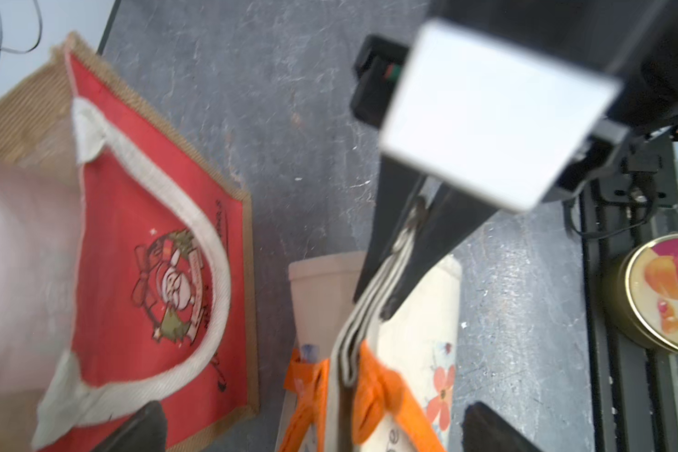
In image coordinates, the gripper lies on the following side of the bag near [367, 426]: left.
The gripper lines up with the orange strap near [385, 396] by moving to the right.
